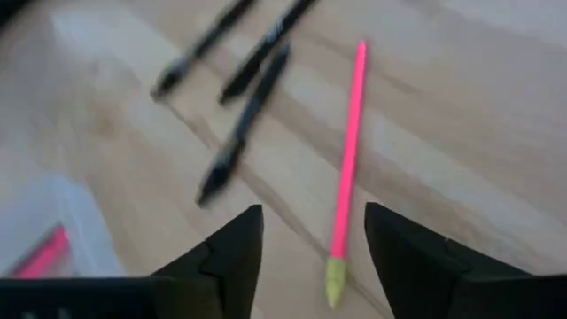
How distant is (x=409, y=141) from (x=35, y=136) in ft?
1.15

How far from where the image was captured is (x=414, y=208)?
16.3 cm

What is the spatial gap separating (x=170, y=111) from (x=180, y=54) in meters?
0.06

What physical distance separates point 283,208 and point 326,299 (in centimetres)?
5.8

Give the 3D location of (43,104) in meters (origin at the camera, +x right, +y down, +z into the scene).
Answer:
(-0.261, -0.063, 0.306)

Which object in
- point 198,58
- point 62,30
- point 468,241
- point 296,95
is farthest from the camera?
point 62,30

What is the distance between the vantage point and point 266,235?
182mm

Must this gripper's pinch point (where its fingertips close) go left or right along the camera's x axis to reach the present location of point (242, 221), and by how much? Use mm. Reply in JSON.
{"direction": "left", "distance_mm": 24}

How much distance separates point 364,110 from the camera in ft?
0.64

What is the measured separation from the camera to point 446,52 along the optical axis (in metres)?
0.19

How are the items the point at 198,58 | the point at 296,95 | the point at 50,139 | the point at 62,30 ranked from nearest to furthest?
the point at 296,95 → the point at 198,58 → the point at 50,139 → the point at 62,30

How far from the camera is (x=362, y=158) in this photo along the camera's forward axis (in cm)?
18.2

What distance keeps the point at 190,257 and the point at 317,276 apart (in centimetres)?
11.5

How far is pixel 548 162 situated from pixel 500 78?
5.8cm

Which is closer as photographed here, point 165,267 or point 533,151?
point 165,267

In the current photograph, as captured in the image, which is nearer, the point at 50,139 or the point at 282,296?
the point at 282,296

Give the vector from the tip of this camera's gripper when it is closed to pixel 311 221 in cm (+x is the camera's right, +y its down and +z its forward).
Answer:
(0.6, 1.7, 6.8)

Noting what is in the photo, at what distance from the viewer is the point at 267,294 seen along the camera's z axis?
169 millimetres

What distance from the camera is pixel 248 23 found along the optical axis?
0.26 m

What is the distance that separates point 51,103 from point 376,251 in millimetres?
359

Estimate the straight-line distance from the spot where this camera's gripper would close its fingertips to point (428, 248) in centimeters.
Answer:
4.7

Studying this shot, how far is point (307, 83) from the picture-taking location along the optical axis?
0.22 meters

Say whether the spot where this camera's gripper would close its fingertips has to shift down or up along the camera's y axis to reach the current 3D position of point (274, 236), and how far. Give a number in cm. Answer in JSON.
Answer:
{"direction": "down", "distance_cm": 2.7}

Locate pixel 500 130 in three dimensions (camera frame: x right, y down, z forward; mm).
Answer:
(124, -18, 164)

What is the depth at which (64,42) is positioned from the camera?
1.112ft

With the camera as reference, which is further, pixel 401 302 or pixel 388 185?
pixel 388 185

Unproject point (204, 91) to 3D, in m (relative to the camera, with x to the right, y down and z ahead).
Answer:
(-0.069, -0.060, 0.243)
